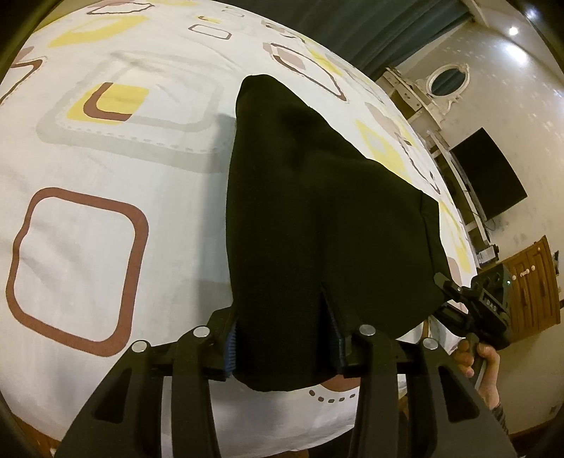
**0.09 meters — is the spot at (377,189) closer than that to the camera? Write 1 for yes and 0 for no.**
0

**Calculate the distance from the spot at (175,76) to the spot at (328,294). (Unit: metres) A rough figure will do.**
approx. 0.29 meters

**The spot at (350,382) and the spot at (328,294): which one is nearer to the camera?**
the spot at (328,294)

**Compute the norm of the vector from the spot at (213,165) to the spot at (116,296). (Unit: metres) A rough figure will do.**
approx. 0.13 meters

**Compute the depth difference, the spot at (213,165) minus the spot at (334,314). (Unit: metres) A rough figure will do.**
approx. 0.08 meters

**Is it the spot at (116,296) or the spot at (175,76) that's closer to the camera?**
the spot at (116,296)

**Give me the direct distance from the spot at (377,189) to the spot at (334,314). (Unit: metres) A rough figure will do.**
approx. 0.15 meters

